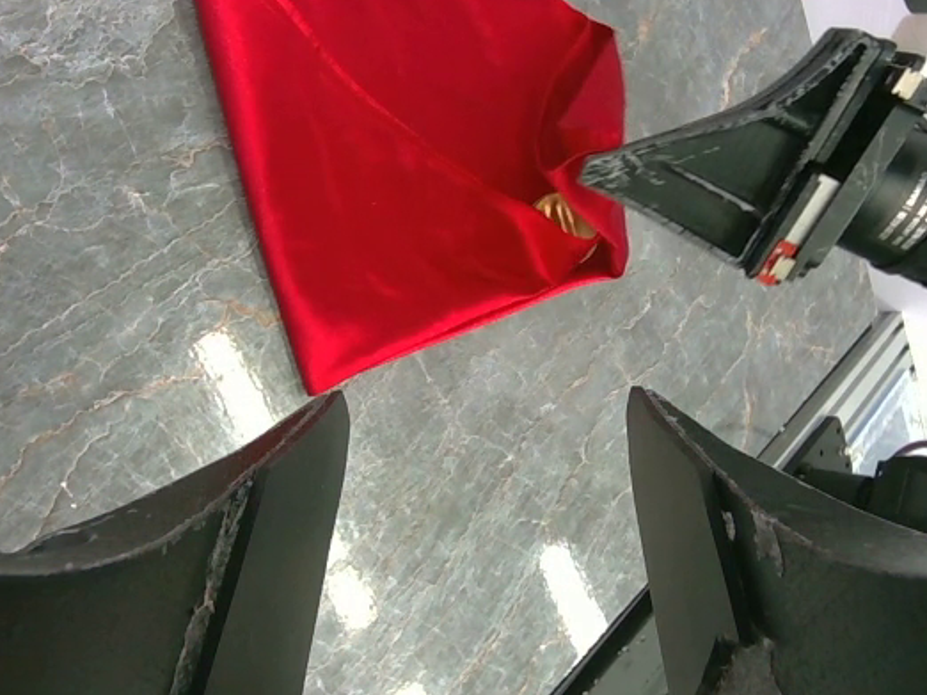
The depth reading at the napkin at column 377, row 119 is 15 in.
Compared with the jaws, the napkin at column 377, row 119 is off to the left.
